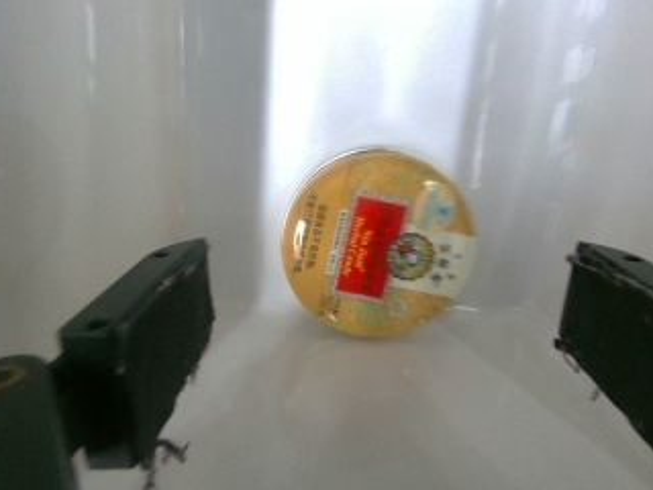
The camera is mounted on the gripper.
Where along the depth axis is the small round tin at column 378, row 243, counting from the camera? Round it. 19 cm.
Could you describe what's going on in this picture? A round, mostly gold tin with a red label stands on its edge against the back of a glossy white space, its decorated face toward the camera. Two black gripper fingers reach in from the left and right sides. They aren't touching the tin.
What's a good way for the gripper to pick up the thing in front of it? Grip it gently by opposite sides of its rim.
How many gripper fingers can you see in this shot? There are two gripper fingers.
